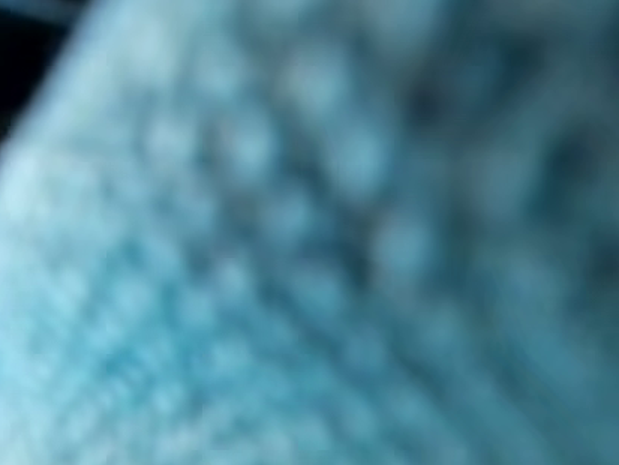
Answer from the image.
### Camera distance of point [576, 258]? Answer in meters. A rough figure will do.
0.05 m

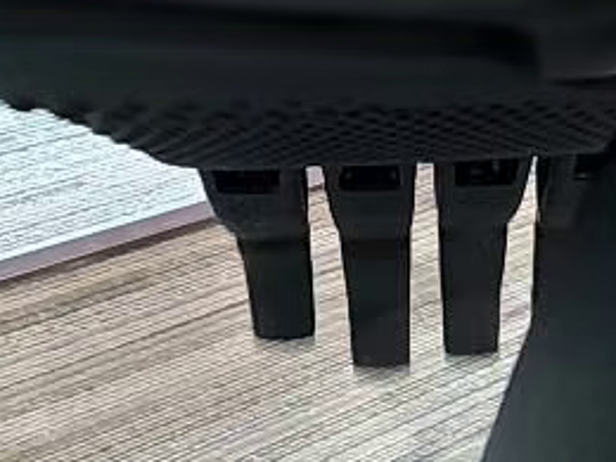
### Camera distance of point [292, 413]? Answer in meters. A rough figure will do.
0.61 m

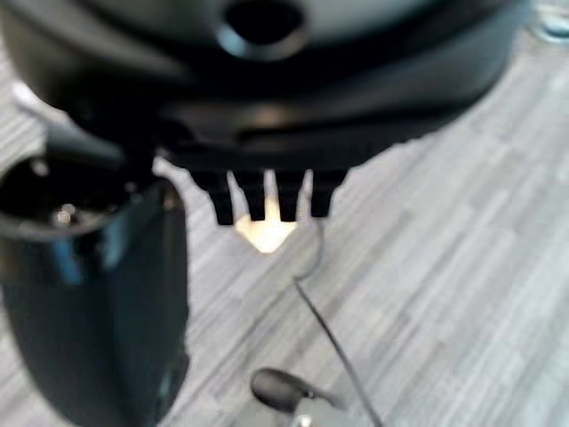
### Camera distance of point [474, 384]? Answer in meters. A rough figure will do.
0.57 m

